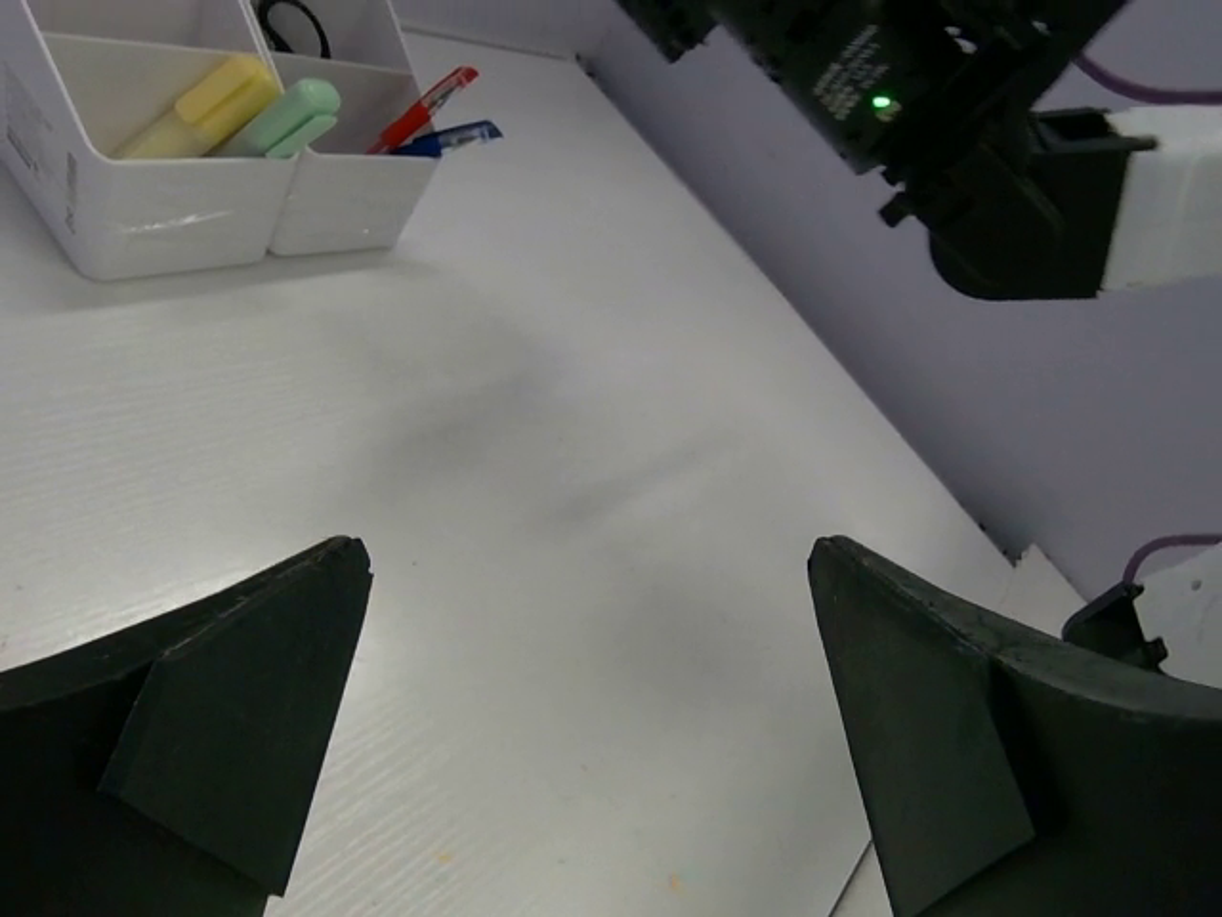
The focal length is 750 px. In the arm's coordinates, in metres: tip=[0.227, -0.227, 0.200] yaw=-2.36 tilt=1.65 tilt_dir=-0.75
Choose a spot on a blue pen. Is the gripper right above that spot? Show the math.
Blue pen: pixel (434, 144)
Where the gripper would land: (328, 833)
Error right in the picture ≈ -0.054 m, ignoring height (the point only appears right of the landing spot because of the viewpoint)
Error up in the picture ≈ 0.339 m
Picture right, in the arm's axes = (cos(yaw), sin(yaw)) = (cos(-2.36), sin(-2.36)) = (-0.710, -0.704)
Picture up, in the arm's axes = (-sin(yaw), cos(yaw)) = (0.704, -0.710)
Move = error right × picture right + error up × picture up = -0.054 × (-0.710, -0.704) + 0.339 × (0.704, -0.710) = (0.277, -0.203) m
Goal = tip + move = (0.227, -0.227) + (0.277, -0.203) = (0.504, -0.430) m
Length of the move = √(0.277² + (-0.203)²) = 0.343 m
Lined up (within 0.02 m)? 0.343 ≥ 0.02, so no
